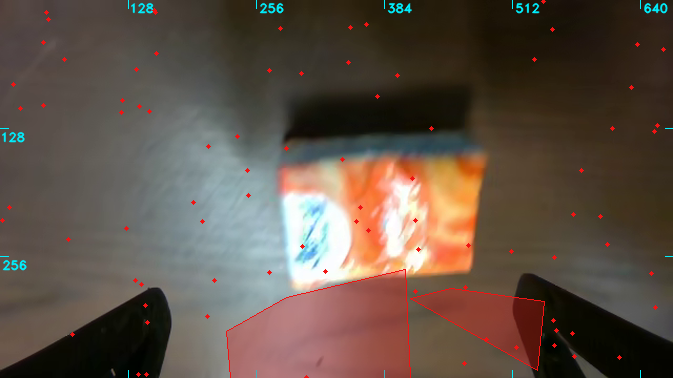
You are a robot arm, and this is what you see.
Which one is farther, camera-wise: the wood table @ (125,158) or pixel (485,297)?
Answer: It's pixel (485,297).
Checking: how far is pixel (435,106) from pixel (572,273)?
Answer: The distance is about 0.127 meters.
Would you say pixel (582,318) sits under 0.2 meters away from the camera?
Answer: Yes
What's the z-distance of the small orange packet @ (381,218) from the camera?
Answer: That's 0.125 meters.
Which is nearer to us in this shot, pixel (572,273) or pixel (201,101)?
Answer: That's pixel (201,101).
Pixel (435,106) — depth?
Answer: Depth: 0.139 meters.
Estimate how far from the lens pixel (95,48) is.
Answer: Roughly 0.121 meters from the viewpoint.
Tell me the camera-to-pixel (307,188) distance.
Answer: Roughly 0.120 meters.
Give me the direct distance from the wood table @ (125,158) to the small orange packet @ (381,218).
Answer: approx 0.106 meters
